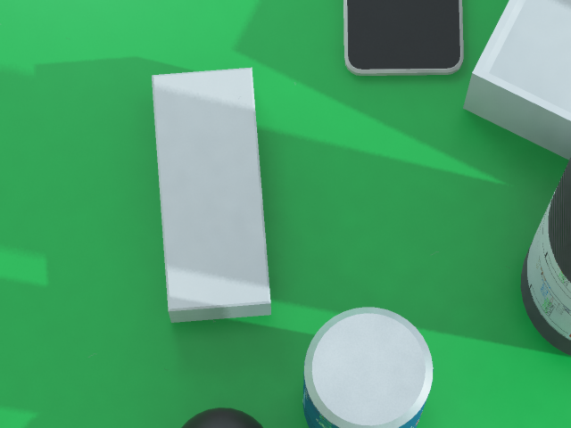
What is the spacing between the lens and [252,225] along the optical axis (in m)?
1.392

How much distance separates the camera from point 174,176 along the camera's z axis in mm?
1398

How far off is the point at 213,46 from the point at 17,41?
11.3 centimetres

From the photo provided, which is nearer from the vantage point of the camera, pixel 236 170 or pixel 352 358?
pixel 352 358

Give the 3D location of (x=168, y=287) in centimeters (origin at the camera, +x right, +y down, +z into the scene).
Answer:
(-6.4, 4.0, 138.5)

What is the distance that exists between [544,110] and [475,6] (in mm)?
112

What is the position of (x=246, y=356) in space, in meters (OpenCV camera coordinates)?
(-0.022, 0.080, 1.415)

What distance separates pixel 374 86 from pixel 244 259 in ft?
0.447

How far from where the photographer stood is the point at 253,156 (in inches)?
55.15

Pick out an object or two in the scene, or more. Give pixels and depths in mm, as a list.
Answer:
- can (367, 372): 1290 mm

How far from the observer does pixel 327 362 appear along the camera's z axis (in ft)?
4.236

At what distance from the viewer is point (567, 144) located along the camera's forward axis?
1.412m

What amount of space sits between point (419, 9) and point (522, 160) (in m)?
0.105

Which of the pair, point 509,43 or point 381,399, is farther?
point 509,43

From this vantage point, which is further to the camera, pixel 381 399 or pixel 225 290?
pixel 225 290

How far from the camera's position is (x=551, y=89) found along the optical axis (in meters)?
1.445

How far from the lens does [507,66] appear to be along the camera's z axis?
1448 mm

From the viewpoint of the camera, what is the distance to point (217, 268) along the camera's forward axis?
138.7 cm
